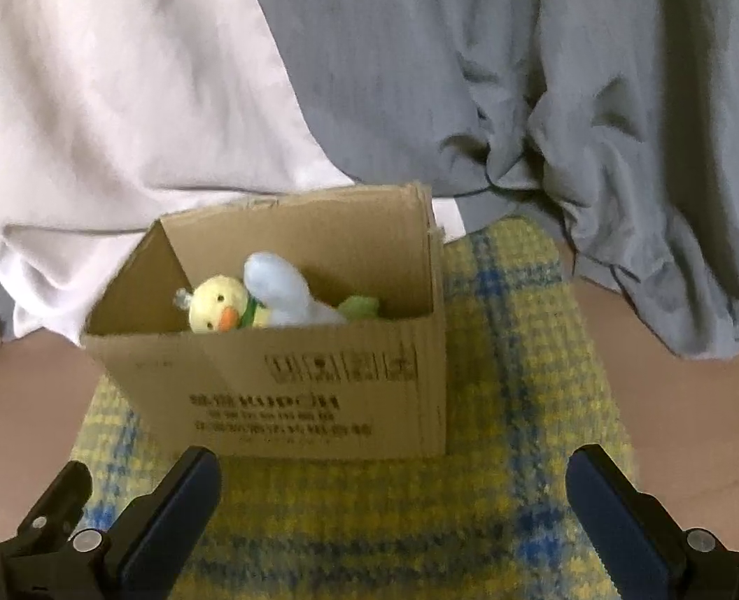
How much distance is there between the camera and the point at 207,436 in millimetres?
305

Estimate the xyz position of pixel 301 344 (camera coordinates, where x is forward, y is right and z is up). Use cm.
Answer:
(22.1, -3.5, -2.3)

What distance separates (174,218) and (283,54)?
21.4cm

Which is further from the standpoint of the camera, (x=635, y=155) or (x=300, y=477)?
(x=635, y=155)

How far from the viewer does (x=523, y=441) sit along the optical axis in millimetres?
305

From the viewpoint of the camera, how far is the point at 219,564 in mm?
261

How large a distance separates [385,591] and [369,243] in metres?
0.262

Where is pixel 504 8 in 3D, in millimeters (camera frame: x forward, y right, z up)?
(340, 127, 290)

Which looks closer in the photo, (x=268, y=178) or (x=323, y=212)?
(x=323, y=212)

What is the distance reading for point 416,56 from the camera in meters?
0.334

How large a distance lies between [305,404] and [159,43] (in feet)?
1.142

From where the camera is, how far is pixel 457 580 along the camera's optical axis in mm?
234

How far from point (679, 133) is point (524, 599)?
1.497 feet

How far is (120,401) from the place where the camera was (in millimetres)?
396

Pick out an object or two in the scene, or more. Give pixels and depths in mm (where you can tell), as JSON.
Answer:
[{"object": "green toy", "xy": [359, 306]}, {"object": "round wooden table", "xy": [736, 406], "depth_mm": 282}, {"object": "blue plush", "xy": [282, 289], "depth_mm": 269}, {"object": "duck", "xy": [219, 304], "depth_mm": 336}]

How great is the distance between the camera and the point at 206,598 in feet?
0.788

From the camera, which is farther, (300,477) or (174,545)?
(300,477)

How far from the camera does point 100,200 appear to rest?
0.397 meters
